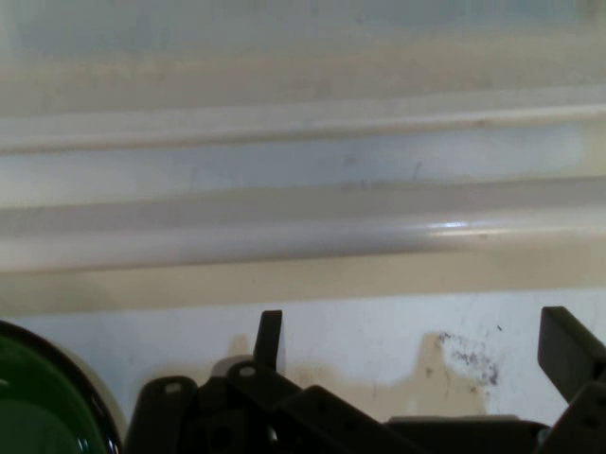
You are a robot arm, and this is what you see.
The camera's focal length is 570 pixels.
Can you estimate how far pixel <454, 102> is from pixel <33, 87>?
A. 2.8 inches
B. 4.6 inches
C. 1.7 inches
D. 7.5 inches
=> B
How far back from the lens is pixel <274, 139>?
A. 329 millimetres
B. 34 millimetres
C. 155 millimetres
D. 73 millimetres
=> C
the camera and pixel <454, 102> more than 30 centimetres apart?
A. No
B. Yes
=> A
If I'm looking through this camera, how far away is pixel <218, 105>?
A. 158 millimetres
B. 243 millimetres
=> A
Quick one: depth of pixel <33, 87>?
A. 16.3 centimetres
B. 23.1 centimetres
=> A
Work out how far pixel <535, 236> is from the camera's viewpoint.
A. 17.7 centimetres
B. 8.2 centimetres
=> A
